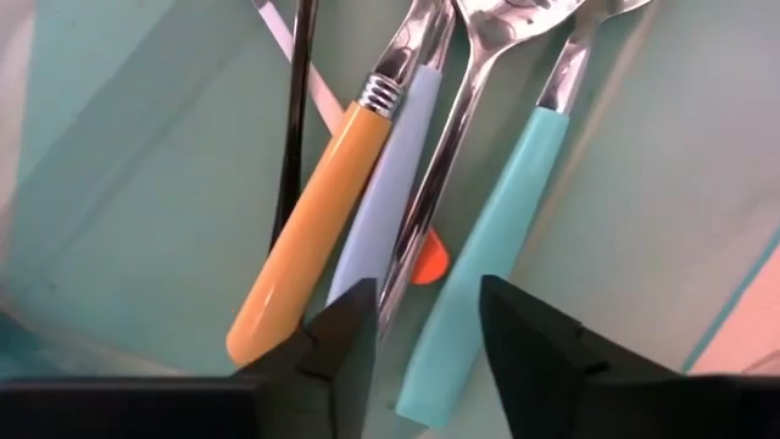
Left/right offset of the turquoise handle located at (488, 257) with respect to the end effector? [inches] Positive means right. +0.8
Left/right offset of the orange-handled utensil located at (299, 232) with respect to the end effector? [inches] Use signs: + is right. -1.5
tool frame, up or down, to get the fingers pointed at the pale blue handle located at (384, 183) up
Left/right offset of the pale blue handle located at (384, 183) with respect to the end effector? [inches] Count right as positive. -0.5
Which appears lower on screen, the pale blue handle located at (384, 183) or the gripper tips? the gripper tips
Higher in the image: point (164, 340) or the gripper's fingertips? the gripper's fingertips
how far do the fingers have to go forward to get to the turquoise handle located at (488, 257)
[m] 0.017
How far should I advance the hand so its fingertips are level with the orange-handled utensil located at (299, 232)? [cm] 0.8
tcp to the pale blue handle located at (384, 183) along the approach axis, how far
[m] 0.017
